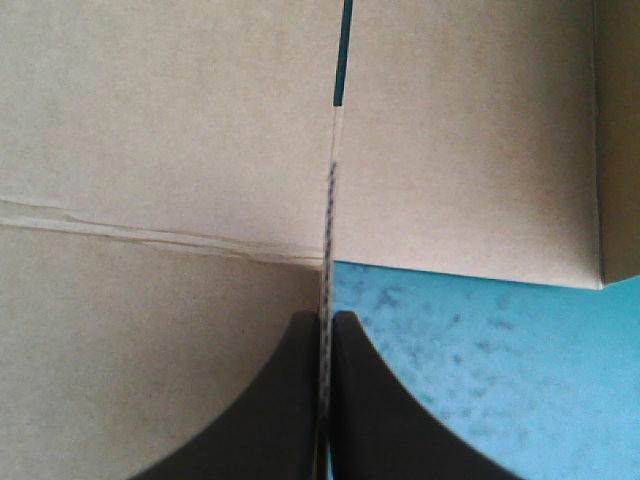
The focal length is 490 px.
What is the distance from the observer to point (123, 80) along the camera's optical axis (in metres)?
0.187

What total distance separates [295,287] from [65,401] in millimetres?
83

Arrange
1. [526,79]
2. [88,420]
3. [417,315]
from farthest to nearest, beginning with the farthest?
[526,79] → [417,315] → [88,420]

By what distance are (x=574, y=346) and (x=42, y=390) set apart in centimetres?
19.4

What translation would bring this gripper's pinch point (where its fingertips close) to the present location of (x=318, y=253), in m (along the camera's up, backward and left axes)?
(0.018, -0.065, 0.001)

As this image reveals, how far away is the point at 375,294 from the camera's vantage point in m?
0.187

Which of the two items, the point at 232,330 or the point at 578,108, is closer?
the point at 232,330

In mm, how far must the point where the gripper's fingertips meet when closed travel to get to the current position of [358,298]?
65

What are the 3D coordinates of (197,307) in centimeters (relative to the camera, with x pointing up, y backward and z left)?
(-3.2, -17.5, 4.3)

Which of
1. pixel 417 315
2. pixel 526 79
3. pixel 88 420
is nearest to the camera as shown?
pixel 88 420

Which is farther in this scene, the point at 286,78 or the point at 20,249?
the point at 286,78

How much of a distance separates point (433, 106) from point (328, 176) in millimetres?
56

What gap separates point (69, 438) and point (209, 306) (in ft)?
0.192

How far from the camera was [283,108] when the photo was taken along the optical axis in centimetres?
19.7

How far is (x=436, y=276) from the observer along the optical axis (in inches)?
7.61

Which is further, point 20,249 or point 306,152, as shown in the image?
point 306,152

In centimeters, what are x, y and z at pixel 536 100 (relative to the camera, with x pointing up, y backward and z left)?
(5.1, -21.7, -9.5)

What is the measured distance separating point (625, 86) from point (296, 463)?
0.205m

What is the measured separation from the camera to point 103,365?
0.543 ft

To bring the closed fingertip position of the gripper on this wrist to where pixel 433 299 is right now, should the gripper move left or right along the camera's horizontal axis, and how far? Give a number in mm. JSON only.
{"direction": "right", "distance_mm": 43}

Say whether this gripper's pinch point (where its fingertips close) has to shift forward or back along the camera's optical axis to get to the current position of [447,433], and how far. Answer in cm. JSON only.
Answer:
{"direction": "back", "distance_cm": 5.1}

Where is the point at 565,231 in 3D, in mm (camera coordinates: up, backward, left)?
(-6, -207, -102)

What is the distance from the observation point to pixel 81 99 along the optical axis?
18.2 centimetres

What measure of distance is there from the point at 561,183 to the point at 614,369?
0.078 m

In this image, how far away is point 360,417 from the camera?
2.96 inches

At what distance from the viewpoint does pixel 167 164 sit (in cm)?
18.4

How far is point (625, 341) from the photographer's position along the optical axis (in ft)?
0.664
